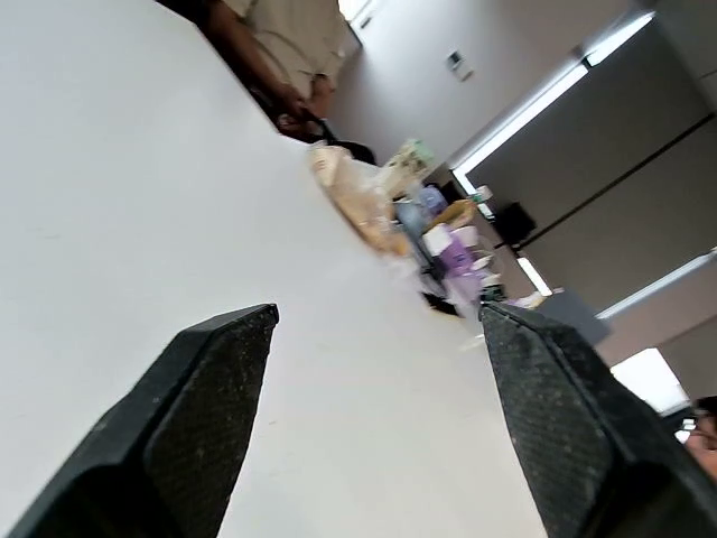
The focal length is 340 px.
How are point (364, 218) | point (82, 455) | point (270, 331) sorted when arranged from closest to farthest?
point (82, 455), point (270, 331), point (364, 218)

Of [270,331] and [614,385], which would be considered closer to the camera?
[614,385]

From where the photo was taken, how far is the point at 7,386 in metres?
0.121

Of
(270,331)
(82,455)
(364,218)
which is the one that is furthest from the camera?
(364,218)

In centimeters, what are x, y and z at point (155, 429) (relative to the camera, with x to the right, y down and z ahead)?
(-3.3, 2.1, 5.2)

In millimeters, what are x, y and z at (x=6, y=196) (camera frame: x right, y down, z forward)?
(-173, -45, 159)

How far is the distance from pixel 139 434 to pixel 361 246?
1.561 ft

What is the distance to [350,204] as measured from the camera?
516mm

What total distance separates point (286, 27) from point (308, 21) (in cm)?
7.9

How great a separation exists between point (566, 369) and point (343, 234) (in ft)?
1.444

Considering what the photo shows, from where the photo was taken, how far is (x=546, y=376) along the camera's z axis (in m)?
0.065

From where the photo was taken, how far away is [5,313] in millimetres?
133

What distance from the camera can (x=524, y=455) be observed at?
7.5cm

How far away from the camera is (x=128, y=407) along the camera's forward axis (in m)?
0.054

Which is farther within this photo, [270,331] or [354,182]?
[354,182]

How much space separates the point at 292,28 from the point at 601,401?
125.4 centimetres

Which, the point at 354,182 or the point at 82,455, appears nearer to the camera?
the point at 82,455

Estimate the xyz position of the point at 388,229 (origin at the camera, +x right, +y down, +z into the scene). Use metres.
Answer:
(0.031, -0.103, 0.560)

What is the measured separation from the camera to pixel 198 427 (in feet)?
0.200

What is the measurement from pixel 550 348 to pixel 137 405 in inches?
2.86

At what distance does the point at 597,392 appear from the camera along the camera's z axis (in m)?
0.057

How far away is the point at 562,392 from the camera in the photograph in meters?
0.060

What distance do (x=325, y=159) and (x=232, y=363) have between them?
494 millimetres
